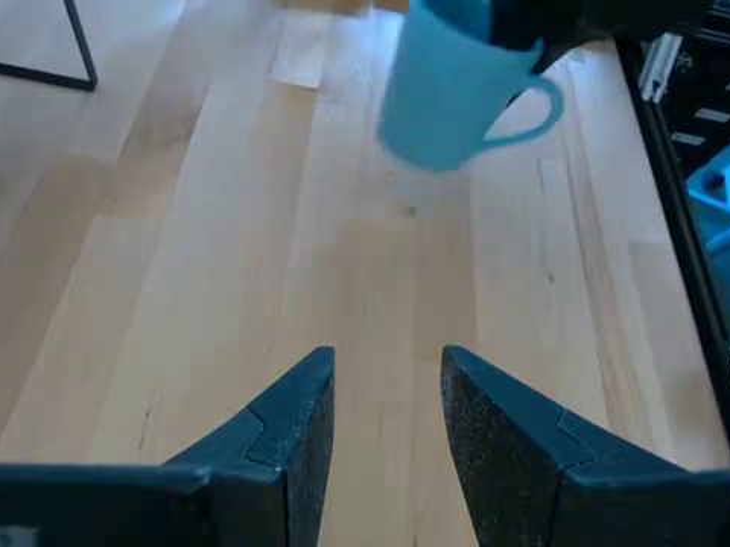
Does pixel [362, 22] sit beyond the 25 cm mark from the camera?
Yep.

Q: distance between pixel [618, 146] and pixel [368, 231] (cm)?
About 28.8 cm.

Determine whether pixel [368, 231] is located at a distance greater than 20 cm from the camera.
Yep.

